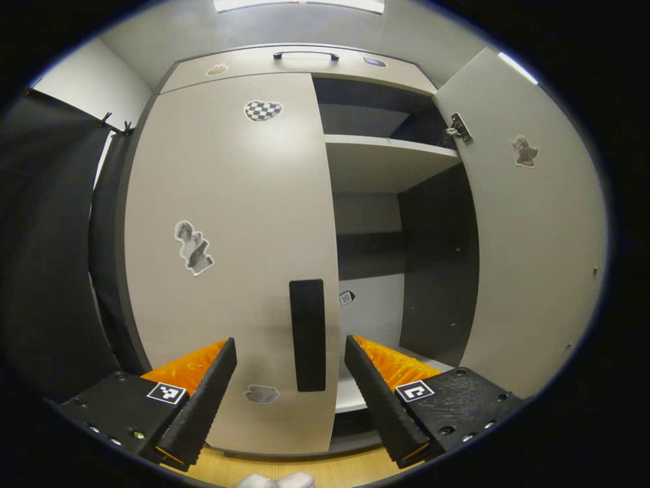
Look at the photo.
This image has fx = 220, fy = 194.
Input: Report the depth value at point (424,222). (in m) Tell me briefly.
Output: Looks like 0.445 meters.
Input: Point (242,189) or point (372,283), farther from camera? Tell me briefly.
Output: Looks like point (372,283).
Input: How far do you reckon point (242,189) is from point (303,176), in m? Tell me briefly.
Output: Close to 0.066 meters.
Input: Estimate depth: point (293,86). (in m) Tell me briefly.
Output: The camera is 0.223 meters from point (293,86).
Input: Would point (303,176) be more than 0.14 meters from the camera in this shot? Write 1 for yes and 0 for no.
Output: 1
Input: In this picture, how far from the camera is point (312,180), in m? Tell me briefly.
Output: That's 0.219 meters.
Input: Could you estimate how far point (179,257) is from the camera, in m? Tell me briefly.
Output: Depth: 0.186 meters.
